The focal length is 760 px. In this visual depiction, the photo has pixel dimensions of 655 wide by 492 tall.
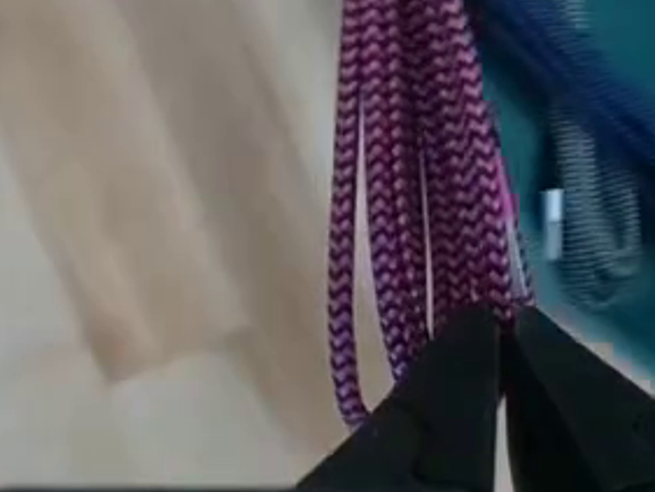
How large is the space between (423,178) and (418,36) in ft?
0.072

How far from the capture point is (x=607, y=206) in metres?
0.230

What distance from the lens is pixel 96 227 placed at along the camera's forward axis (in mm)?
238

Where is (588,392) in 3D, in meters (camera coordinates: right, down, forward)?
(0.026, 0.015, 0.074)

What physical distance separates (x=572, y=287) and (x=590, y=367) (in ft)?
0.504

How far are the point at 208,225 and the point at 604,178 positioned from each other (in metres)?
0.125

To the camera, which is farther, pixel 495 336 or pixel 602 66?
pixel 602 66

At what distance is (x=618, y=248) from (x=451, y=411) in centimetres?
17.8

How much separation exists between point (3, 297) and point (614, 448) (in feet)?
0.678

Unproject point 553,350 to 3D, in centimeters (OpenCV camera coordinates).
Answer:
(2.6, 1.2, 8.5)

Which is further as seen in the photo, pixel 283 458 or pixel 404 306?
pixel 283 458

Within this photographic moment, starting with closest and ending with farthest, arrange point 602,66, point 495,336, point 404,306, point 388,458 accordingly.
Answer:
point 388,458, point 495,336, point 404,306, point 602,66

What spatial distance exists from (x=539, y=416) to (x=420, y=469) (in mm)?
21

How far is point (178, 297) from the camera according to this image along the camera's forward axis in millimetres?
237

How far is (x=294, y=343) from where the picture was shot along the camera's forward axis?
0.779 feet

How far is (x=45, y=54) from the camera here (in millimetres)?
243

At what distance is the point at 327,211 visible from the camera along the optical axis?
0.798 ft

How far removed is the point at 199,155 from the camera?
0.242m

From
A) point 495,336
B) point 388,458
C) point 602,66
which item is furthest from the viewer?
point 602,66

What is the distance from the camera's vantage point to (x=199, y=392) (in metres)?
0.234

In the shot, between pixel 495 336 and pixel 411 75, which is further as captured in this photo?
pixel 411 75

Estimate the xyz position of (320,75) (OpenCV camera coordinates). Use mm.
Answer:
(-2, -56, 248)

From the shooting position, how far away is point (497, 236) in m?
0.106
